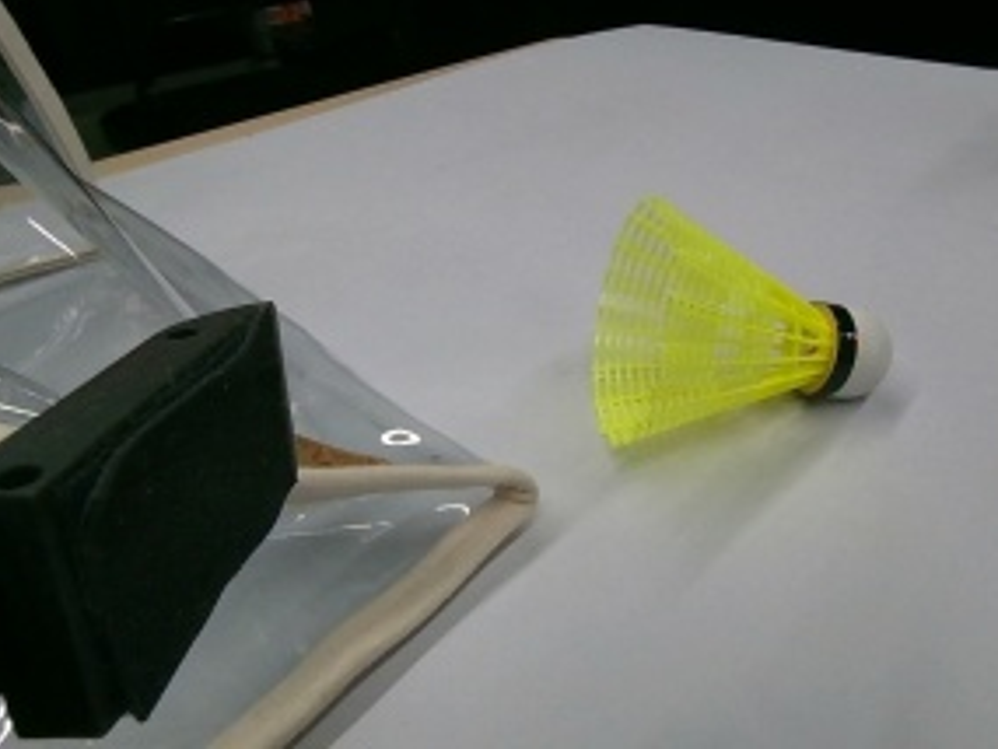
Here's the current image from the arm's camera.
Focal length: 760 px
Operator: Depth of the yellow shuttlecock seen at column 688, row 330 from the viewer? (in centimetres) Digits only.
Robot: 20.0
